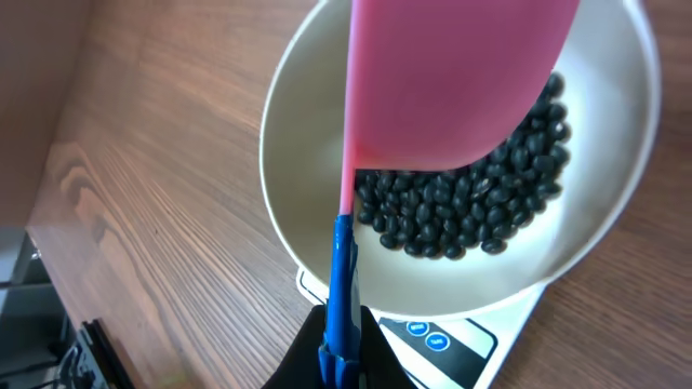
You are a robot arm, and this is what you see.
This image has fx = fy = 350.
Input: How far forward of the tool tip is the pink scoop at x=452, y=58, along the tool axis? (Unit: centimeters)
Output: 1.1 cm
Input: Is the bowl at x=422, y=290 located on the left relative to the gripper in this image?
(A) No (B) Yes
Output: (A) No
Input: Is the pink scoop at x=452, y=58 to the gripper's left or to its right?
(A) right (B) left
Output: (A) right
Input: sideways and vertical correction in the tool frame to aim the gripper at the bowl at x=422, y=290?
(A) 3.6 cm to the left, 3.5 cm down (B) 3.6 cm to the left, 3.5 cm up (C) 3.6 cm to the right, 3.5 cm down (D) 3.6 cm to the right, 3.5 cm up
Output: (C) 3.6 cm to the right, 3.5 cm down
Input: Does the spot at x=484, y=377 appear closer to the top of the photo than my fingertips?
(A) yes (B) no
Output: (B) no
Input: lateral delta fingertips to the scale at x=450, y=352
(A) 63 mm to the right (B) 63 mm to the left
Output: (A) 63 mm to the right
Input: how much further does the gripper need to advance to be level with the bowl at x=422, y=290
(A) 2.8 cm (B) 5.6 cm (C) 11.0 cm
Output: (B) 5.6 cm
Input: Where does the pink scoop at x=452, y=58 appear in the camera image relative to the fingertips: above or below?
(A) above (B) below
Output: (A) above
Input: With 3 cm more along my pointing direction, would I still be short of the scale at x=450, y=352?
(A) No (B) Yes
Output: (B) Yes
